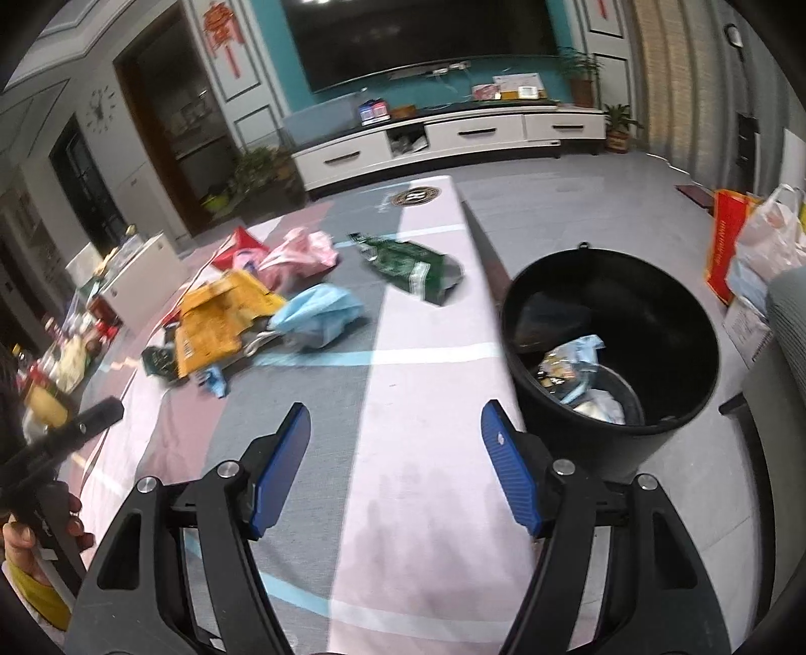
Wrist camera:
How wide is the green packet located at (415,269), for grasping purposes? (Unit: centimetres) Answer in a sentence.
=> The breadth of the green packet located at (415,269) is about 4.8 cm.
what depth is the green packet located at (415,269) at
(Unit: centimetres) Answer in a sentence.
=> The green packet located at (415,269) sits 30.5 cm from the camera.
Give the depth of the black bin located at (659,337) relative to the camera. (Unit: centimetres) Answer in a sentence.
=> The range from the camera to the black bin located at (659,337) is 26.3 cm.
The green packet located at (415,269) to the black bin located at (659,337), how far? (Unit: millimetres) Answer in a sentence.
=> In the real scene, the green packet located at (415,269) and the black bin located at (659,337) are separated by 293 mm, point to point.
